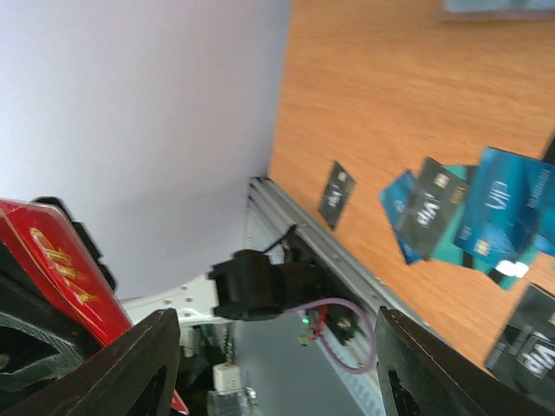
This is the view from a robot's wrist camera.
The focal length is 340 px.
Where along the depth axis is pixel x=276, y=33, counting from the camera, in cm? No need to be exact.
approx. 62 cm

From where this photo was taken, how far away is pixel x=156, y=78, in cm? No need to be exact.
approx. 58 cm

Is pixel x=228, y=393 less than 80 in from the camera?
yes

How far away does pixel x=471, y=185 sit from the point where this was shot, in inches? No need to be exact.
approx. 11 in

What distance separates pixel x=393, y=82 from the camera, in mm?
approx. 354 mm

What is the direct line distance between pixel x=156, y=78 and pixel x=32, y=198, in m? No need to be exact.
approx. 0.30 m

